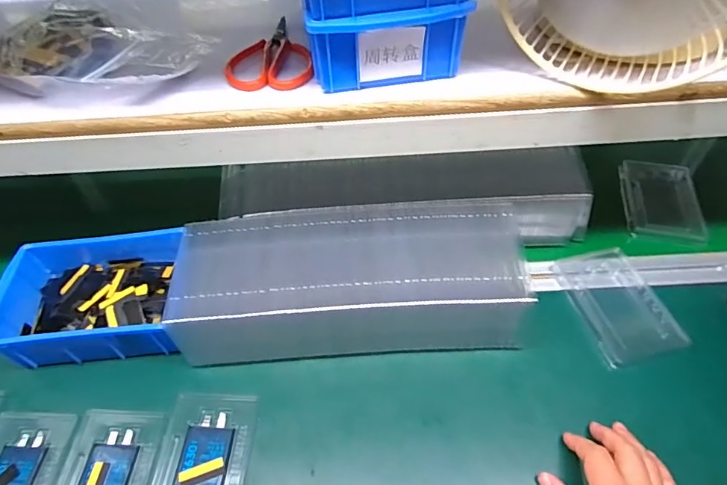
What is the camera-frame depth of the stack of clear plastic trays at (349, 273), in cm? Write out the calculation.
Edges: (169, 292), (528, 273)
Physical size parallel to the image plane ≈ 38.4 cm
Apparent size = sqrt((528 - 169)^2 + (292 - 273)^2) = 360 px
Focal length ≈ 460 px
Depth = focal length * physical size / apparent size = 460 * 38.4 / 360 = 49.1 cm
